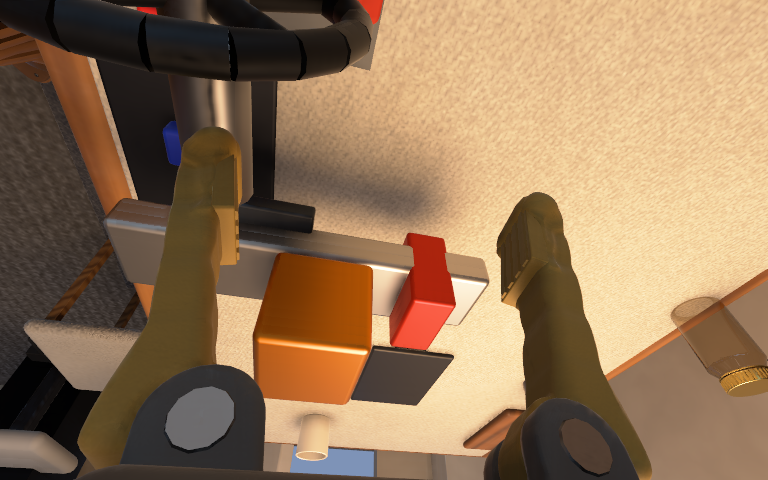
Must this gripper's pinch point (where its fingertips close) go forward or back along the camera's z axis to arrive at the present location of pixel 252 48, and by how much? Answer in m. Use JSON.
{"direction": "back", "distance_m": 0.053}

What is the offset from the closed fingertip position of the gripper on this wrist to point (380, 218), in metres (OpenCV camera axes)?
(-0.004, -0.009, 0.299)

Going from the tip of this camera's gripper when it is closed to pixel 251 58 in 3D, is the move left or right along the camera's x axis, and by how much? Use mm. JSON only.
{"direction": "left", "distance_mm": 30}

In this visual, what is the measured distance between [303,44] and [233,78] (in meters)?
0.019

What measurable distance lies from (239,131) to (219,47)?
0.208 ft

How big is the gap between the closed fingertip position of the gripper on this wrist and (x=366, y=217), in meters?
0.299

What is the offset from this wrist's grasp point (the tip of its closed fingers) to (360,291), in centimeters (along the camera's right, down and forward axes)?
(-1.7, 5.7, 13.6)

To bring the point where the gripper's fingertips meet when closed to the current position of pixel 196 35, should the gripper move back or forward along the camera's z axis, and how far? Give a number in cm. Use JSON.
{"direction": "back", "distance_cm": 5.8}

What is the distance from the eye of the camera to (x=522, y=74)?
316mm

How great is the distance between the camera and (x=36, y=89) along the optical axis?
1.079 m

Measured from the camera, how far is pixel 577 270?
504 millimetres

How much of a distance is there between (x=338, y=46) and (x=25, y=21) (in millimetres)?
67

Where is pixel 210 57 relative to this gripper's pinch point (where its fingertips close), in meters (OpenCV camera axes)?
(-0.038, -0.023, -0.056)

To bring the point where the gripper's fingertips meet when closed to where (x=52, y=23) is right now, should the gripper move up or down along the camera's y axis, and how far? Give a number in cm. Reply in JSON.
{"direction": "up", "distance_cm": 2.7}

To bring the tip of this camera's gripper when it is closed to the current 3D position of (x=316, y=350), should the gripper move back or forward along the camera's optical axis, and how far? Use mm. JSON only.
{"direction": "forward", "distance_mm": 100}

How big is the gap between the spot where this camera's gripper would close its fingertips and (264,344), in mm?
149

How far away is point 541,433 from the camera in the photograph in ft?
0.204

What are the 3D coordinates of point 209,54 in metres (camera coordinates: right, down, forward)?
(-0.039, -0.041, 0.078)

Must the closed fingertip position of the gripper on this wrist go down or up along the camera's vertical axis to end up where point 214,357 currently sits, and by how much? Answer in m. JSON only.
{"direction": "down", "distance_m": 0.041}

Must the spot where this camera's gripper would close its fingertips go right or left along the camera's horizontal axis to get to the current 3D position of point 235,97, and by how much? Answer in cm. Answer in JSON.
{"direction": "left", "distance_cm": 5.3}
